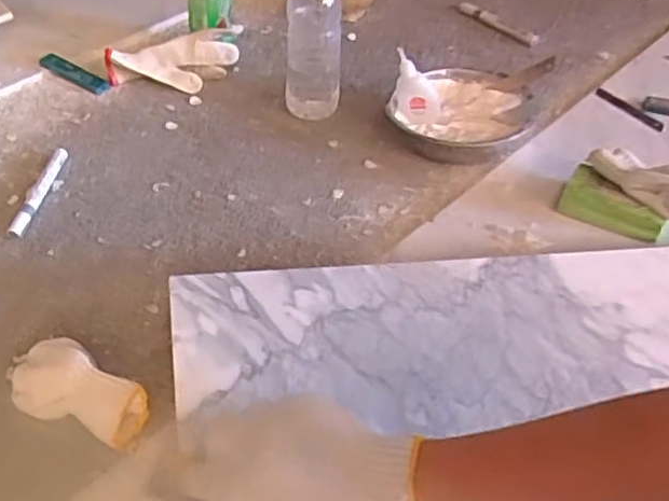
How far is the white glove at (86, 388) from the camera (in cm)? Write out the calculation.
Edge pixels: (12, 363), (149, 417)
Actual span parallel to the image plane ~ 11.8 cm
Span in pixels = sqrt((149 - 12)**2 + (417 - 363)**2) = 147 px
Focal length ~ 720 px
Depth = focal length * actual span / span in pixels = 720 * 11.8 / 147 = 57.8 cm
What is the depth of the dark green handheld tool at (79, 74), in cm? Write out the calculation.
Edge pixels: (41, 57), (108, 91)
Actual span parallel to the image plane ~ 10.2 cm
Span in pixels = sqrt((108 - 41)**2 + (91 - 57)**2) = 75 px
Depth = focal length * actual span / span in pixels = 720 * 10.2 / 75 = 97.9 cm
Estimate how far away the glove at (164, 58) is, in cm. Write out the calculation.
Edge pixels: (109, 78), (240, 54)
Actual span parallel to the image plane ~ 17.5 cm
Span in pixels = sqrt((240 - 109)**2 + (78 - 54)**2) = 133 px
Depth = focal length * actual span / span in pixels = 720 * 17.5 / 133 = 94.7 cm
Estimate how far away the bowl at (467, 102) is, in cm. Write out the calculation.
Edge pixels: (386, 111), (527, 111)
Actual span parallel to the image plane ~ 16.4 cm
Span in pixels = 527 - 386 = 141 px
Depth = focal length * actual span / span in pixels = 720 * 16.4 / 141 = 83.7 cm
